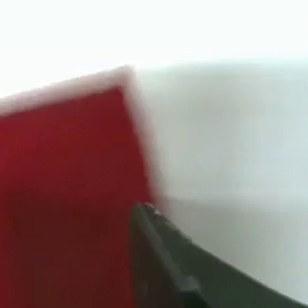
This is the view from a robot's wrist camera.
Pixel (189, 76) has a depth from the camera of 15.9 cm.
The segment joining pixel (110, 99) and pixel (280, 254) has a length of 7.0 cm.
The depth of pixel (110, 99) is 16.0 cm.
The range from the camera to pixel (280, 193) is 16.4 cm.
